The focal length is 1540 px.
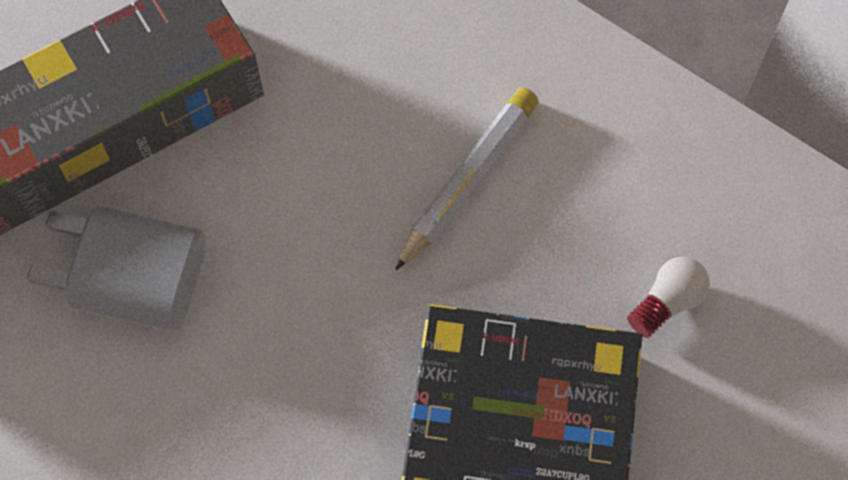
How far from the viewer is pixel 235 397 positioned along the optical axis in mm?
571

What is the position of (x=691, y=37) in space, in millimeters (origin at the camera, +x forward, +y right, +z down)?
(1191, 207, -157)

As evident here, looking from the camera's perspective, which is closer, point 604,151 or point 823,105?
point 604,151

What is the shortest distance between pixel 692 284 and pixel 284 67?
0.18 m

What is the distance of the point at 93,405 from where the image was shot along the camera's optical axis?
570 mm

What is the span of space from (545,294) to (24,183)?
0.653 feet

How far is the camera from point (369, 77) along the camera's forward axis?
2.027 ft

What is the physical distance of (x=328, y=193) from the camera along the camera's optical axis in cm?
60.0

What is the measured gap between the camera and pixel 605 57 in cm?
62.1

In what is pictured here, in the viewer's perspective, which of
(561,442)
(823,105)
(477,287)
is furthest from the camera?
(823,105)

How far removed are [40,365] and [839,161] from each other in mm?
395

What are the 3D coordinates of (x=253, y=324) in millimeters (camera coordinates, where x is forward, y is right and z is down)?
(581, -64, 32)

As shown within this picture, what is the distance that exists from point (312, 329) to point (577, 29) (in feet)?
0.54

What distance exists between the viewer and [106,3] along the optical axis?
63.0cm

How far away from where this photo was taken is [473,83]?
2.024 ft

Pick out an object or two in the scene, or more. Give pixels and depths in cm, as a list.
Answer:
- pencil [469,173]: 59.3 cm

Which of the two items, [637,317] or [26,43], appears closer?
[637,317]

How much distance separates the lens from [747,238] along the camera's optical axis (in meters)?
0.59
